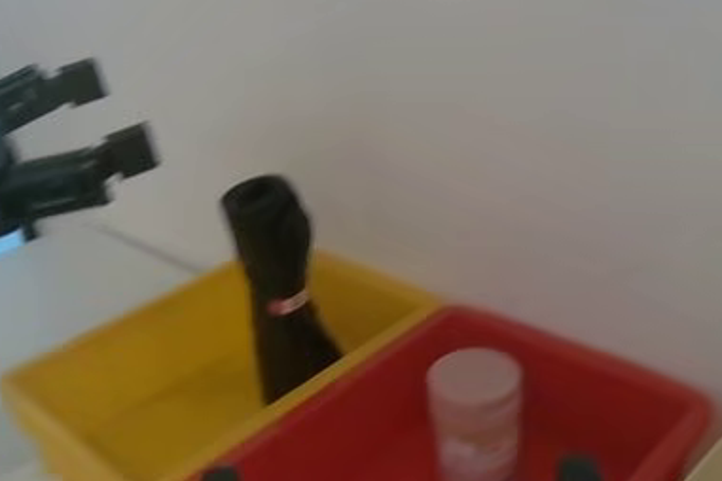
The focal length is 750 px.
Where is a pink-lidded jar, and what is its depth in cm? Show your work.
Location: (472, 383)
Edges: (434, 427), (520, 427)
Size in pixels = 520 - 434 = 86 px
True size ≈ 4.6 cm
Distance from the camera = focal length · true size / size in pixels = 750 · 4.6 / 86 = 40.1 cm
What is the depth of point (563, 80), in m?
0.379
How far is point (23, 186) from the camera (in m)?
0.281
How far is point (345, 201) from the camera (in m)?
0.537
